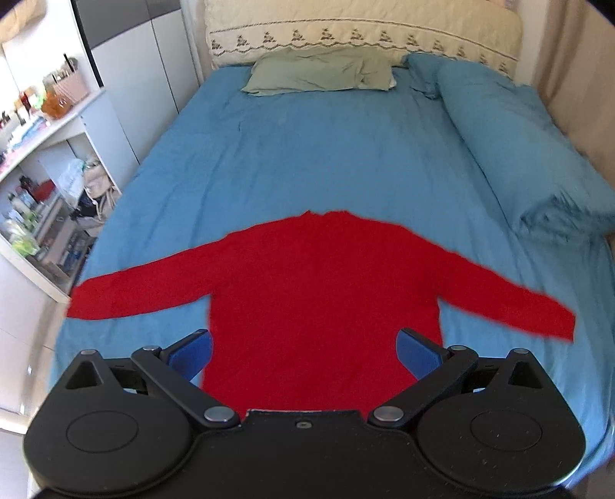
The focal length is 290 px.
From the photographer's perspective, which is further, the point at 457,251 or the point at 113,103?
the point at 113,103

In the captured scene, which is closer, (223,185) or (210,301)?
(210,301)

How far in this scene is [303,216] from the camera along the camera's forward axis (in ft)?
2.19

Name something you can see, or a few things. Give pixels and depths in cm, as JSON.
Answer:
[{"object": "red long-sleeved sweater", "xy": [323, 292], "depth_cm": 55.7}, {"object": "blue bed sheet", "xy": [308, 154], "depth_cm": 81.0}, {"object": "green pillow", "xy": [319, 71], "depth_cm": 103.0}]

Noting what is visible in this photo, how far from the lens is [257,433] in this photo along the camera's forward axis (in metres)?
0.06

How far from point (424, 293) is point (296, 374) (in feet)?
0.96

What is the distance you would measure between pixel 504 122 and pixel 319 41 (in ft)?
3.53

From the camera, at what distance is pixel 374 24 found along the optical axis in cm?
106.8

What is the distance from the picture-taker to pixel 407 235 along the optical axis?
24.52 inches

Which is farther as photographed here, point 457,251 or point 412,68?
point 412,68

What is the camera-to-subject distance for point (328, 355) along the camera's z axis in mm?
488

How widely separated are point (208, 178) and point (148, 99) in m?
0.75

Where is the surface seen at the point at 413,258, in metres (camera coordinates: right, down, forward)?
(0.232, -0.020, 0.587)

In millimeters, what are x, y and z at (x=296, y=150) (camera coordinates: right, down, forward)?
(-26, -352, 821)

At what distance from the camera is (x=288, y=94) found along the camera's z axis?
106.0 centimetres

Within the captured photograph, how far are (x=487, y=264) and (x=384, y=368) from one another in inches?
13.67

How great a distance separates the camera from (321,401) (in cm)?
44.1

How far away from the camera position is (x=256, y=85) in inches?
41.79
